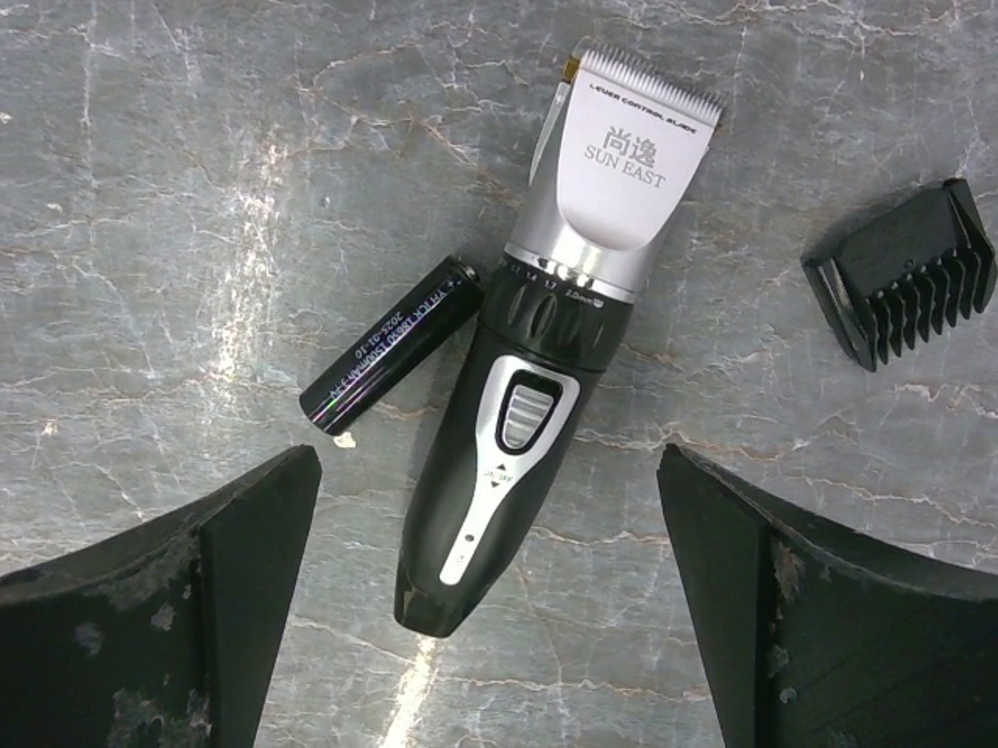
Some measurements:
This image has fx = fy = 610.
From the camera's view, the space between the battery at pixel (392, 370) and the comb lies on which side of the battery at pixel (392, 370), right or left?
right
To make the battery at pixel (392, 370)'s bounding box enclose the comb as well, do you extend it on the left or right side?
right
